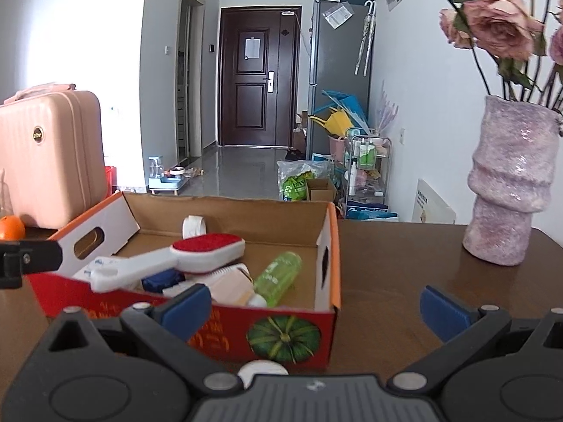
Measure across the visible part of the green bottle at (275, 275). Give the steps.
Actual size ≈ 3.5 cm
Edges: (266, 267), (291, 288)
Size in pixels = √((291 - 266)² + (288 - 267)²) = 33 px
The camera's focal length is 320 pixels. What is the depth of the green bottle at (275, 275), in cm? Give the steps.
Distance from the camera = focal length × actual size / size in pixels = 320 × 3.5 / 33 = 33.9 cm
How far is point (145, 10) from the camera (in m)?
2.048
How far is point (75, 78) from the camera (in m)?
2.126
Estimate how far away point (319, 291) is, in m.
0.327
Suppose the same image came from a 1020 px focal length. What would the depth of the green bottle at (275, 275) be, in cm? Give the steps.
Distance from the camera = focal length × actual size / size in pixels = 1020 × 3.5 / 33 = 108.2 cm
